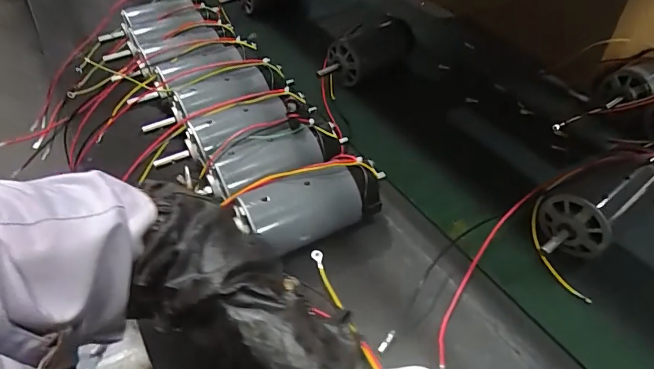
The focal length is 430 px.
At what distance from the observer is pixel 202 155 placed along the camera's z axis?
0.552 m

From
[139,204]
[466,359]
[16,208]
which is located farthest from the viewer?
[466,359]

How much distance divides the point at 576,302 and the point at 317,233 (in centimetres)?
29.4

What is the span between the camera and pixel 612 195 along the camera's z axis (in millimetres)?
481

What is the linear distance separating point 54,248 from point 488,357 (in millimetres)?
370

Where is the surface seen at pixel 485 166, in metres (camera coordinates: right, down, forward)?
(0.239, -0.026, 0.631)

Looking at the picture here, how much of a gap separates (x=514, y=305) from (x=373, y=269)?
0.518ft

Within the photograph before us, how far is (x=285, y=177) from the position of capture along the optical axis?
47.7 centimetres

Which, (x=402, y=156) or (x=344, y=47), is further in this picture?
(x=344, y=47)

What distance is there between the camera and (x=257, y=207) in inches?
18.28

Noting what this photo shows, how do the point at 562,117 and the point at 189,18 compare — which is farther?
the point at 189,18

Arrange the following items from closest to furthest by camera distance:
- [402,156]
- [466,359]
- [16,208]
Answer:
[16,208] < [466,359] < [402,156]

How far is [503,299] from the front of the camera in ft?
1.489

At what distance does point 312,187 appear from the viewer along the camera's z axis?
18.71 inches

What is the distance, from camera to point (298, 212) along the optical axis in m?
0.476

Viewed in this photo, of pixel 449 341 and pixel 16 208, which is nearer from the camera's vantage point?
pixel 16 208

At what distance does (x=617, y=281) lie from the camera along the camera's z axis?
1.458 ft

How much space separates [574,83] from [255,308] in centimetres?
71.8

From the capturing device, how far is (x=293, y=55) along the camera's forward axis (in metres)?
1.042

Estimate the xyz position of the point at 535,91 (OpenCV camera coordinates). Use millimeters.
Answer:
(371, -165, 742)

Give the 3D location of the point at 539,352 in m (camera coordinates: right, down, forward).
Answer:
(0.211, 0.166, 0.411)

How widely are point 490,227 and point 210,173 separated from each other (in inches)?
13.33

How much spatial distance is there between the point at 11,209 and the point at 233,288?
13.9cm
